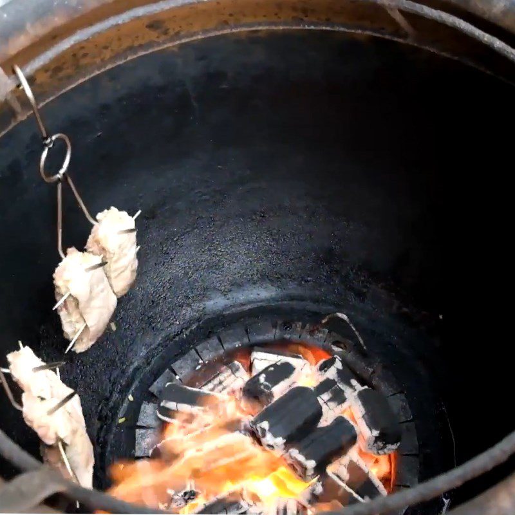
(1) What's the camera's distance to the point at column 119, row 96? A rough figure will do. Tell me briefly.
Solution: About 98cm.
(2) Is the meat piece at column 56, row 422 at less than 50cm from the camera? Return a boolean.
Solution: False
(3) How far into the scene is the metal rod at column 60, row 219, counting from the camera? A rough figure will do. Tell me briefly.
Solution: Somewhere near 89cm.
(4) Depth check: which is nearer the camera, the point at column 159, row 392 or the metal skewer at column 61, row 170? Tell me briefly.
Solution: That's the metal skewer at column 61, row 170.
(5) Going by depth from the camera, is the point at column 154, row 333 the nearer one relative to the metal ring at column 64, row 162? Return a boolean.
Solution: False
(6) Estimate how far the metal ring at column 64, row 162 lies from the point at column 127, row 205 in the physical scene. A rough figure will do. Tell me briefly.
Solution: It comes to 17cm.
